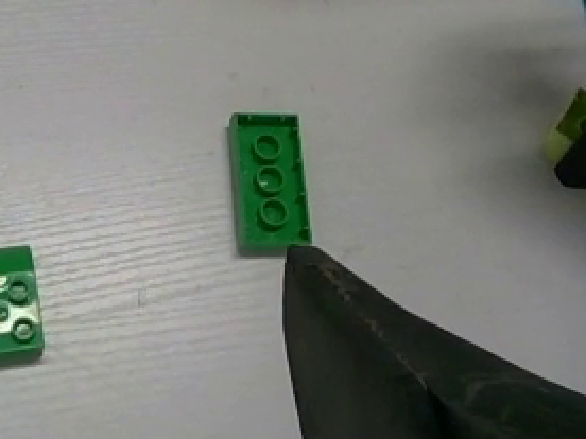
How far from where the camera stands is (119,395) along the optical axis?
34.9 centimetres

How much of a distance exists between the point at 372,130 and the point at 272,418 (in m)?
0.15

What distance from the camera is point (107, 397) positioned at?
13.64 inches

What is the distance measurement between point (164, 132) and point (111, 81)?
1.41 inches

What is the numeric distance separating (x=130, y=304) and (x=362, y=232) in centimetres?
11.6

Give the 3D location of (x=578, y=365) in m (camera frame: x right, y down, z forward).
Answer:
(0.129, 0.067, 0.422)

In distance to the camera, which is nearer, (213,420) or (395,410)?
(395,410)

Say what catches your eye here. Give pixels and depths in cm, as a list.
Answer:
- dark green oblong plastic brick (268,181): 39.2 cm
- dark green square plastic brick (1,304): 32.8 cm

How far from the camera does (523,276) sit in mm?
428

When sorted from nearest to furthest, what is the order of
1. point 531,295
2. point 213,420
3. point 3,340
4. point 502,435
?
1. point 502,435
2. point 3,340
3. point 213,420
4. point 531,295

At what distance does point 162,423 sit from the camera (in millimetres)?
351

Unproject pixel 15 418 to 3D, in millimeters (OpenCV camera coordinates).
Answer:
(-113, 82, 332)

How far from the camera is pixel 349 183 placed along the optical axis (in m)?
0.41

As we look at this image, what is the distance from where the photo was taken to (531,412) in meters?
0.08

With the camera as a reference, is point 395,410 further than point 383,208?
No

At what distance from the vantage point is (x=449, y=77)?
1.479 feet

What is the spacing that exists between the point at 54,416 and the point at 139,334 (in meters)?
0.05

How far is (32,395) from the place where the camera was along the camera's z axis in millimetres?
336
